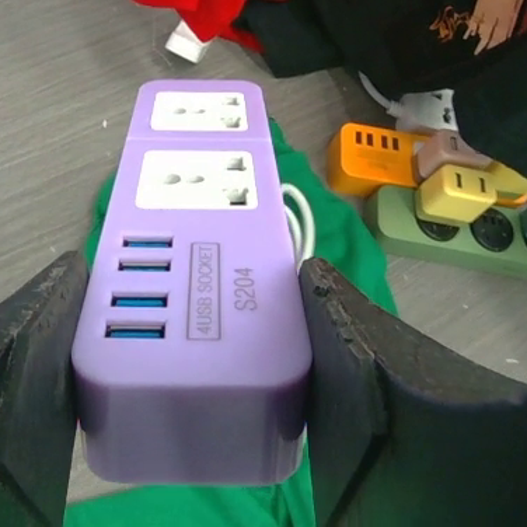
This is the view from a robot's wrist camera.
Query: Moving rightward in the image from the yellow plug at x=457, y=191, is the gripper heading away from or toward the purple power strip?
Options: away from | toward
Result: away from
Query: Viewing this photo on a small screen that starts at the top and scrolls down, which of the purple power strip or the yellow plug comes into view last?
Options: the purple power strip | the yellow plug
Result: the purple power strip
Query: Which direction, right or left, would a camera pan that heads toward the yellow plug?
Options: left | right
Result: right
